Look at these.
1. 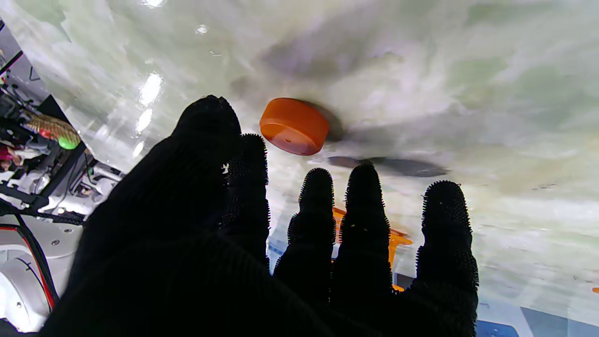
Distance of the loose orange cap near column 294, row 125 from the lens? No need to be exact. 12 cm
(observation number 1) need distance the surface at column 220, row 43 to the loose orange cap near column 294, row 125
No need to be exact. 5 cm
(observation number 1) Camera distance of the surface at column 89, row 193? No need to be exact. 163 cm
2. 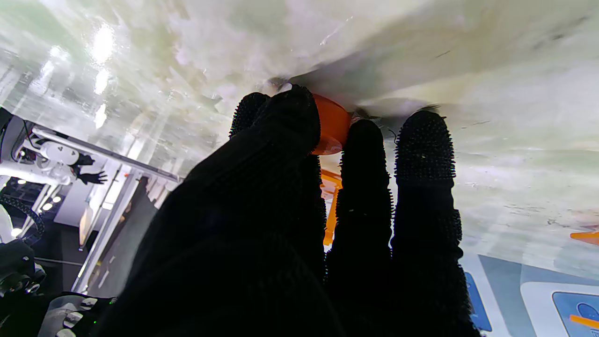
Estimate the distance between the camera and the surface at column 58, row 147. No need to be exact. 142 cm
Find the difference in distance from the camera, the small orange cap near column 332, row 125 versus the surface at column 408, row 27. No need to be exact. 5 cm
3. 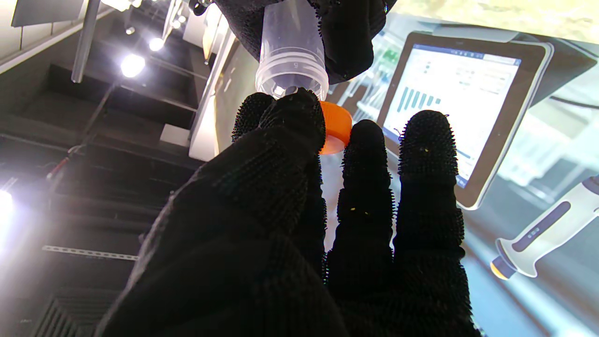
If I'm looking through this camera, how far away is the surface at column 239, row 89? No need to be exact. 185 cm
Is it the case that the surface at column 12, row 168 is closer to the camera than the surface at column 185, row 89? Yes
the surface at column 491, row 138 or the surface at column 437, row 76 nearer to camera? The surface at column 491, row 138
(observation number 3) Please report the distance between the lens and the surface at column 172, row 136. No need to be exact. 408 cm
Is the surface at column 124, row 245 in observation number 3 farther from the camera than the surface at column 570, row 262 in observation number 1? Yes
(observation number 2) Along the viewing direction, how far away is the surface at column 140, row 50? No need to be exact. 12 cm
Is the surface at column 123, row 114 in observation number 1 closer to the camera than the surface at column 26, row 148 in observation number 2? Yes
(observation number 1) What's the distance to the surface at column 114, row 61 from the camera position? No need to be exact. 15 cm
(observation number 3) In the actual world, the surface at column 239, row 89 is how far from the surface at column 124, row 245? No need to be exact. 179 cm
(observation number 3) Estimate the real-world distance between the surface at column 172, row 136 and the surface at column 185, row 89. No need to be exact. 81 cm
